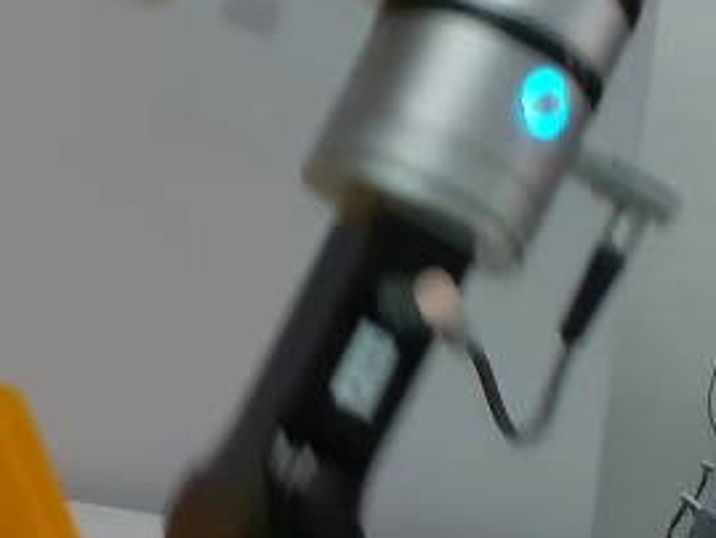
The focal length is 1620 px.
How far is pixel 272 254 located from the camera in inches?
32.22

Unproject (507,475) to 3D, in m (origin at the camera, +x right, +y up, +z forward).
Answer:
(0.074, -0.103, 0.811)

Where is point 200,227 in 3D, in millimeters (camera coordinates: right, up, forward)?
(-80, 21, 823)

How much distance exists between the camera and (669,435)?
232.9 centimetres

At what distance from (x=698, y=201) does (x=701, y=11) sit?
0.855 feet

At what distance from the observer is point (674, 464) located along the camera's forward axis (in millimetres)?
2334

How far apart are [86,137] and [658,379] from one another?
1.614m

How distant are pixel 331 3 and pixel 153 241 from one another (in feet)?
0.493

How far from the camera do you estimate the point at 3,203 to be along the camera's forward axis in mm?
837

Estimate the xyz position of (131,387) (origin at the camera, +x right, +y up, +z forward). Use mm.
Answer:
(-117, -61, 834)

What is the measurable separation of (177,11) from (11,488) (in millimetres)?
363

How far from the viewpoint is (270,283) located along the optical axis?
2.687 feet

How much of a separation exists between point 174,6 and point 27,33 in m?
0.078

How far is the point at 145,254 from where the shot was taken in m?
0.828

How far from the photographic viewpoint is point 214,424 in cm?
82.8

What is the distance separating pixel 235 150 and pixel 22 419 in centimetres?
32.2

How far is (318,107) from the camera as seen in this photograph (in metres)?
0.810

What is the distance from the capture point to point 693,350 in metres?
2.305
